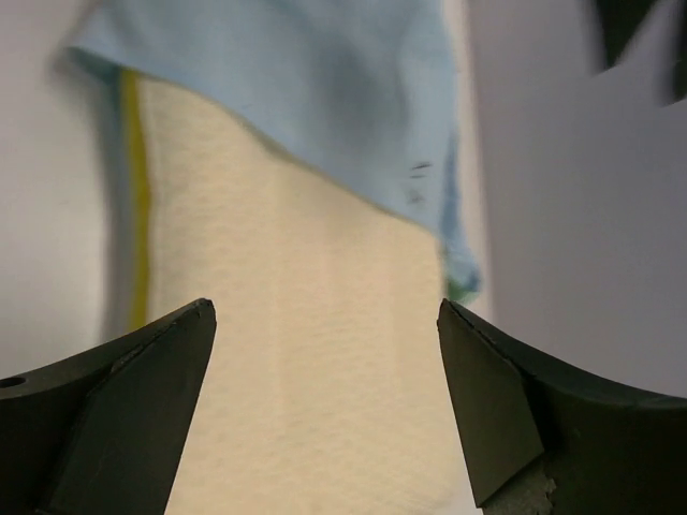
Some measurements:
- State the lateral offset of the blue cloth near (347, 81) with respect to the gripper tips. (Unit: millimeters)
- 7 mm to the right
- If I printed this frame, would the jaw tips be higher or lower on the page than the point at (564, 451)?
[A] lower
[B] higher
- B
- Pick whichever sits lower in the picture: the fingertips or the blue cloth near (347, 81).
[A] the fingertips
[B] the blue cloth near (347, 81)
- A
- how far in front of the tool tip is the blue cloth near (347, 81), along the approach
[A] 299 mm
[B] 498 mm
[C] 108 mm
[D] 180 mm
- A
